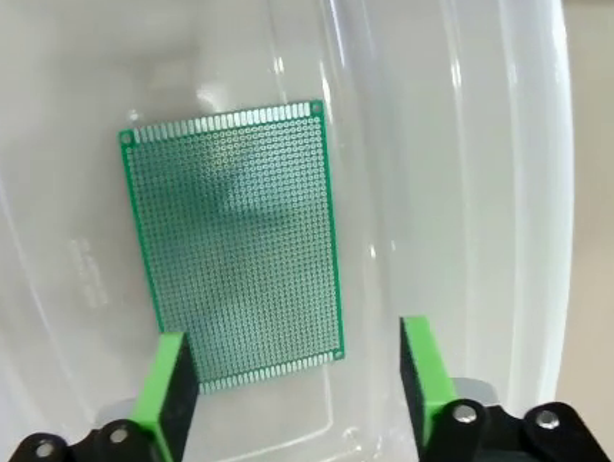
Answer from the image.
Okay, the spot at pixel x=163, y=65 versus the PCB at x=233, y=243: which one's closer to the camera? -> the spot at pixel x=163, y=65
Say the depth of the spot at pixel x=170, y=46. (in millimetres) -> I'd estimate 181 millimetres.
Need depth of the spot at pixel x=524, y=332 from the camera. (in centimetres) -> It's about 28.6 centimetres away.
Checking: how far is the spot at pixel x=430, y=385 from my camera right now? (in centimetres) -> Depth: 11.2 centimetres.
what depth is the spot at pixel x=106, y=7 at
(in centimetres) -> About 16.9 centimetres from the camera.
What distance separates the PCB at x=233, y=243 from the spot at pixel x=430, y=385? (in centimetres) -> Approximately 11.9 centimetres.
